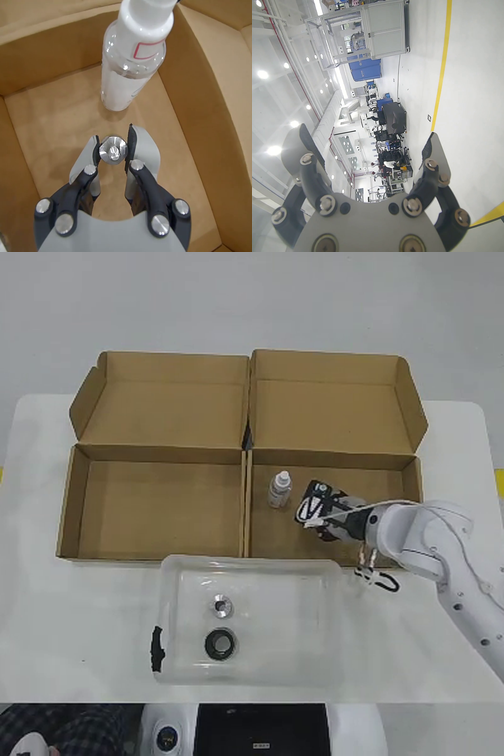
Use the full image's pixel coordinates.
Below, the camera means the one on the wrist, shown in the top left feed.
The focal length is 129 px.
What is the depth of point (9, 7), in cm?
15.8
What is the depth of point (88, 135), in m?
0.163
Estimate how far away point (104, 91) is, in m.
0.128
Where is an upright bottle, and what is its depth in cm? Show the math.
Position in the image: (133, 66)
Opposite edges: (103, 45), (163, 60)
Span in the image = sqrt((163 - 103)^2 + (60 - 45)^2) = 62 px
Physical span ≈ 3.9 cm
Depth = focal length * physical span / span in the image = 129 * 3.9 / 62 = 8.1 cm
